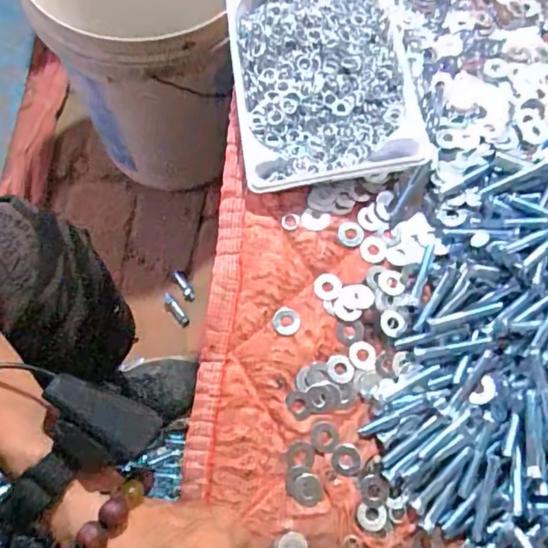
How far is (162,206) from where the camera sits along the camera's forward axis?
3.137 feet

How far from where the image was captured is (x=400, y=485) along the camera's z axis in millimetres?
392

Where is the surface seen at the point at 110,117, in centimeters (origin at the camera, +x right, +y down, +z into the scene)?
(-24.2, -23.2, 81.9)

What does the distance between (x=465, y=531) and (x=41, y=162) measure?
2.946 ft

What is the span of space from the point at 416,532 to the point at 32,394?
27.7cm

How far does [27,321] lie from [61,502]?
0.420ft

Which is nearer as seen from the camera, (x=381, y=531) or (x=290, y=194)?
(x=381, y=531)

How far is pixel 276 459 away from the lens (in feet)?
1.32

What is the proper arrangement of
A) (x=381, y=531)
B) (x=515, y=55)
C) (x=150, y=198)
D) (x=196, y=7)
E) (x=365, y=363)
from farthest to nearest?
(x=150, y=198) > (x=196, y=7) > (x=515, y=55) > (x=365, y=363) > (x=381, y=531)

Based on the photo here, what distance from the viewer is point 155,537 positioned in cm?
33.0

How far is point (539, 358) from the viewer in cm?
38.8

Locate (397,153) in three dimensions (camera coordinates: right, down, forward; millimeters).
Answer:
(102, -99, 454)

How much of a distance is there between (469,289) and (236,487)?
22.8 centimetres

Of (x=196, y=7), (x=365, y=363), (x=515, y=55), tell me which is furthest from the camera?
(x=196, y=7)

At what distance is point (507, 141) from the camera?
0.46m

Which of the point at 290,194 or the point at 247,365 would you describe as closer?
the point at 247,365

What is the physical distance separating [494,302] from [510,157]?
4.71 inches

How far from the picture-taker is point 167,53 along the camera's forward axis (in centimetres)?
66.1

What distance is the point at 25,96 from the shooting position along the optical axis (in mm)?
1004

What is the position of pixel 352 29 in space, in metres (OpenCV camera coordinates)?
(0.071, -0.220, 0.496)

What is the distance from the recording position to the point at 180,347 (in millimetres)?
869

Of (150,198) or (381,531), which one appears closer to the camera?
(381,531)

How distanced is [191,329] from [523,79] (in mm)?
598
